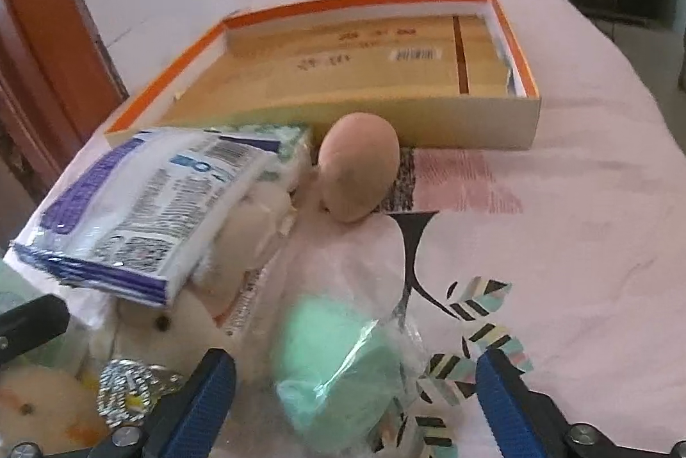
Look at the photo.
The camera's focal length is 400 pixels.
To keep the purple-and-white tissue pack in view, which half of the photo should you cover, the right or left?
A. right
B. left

A

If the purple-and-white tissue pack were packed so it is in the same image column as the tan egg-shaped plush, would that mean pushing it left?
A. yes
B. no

B

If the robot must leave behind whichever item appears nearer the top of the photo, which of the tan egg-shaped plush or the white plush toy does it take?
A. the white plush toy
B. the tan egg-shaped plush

A

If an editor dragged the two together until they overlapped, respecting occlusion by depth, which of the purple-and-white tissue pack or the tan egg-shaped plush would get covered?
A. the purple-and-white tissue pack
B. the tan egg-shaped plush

B

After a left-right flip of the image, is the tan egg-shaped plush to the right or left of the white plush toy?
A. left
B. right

A

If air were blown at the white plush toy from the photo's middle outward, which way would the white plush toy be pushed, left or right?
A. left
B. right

A

